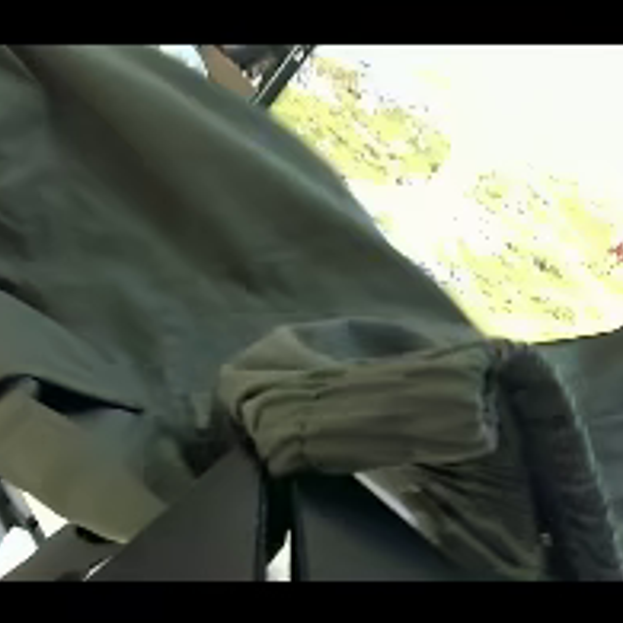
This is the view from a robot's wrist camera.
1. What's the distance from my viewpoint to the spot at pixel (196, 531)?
Depth: 4.3 in.
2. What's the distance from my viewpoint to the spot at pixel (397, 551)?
Depth: 4.2 in.
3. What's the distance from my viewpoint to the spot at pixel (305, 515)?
Depth: 4.8 in.
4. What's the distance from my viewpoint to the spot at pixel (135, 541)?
Depth: 4.2 in.
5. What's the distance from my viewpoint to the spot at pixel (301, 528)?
Depth: 4.5 in.
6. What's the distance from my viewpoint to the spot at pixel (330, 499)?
Depth: 4.9 in.
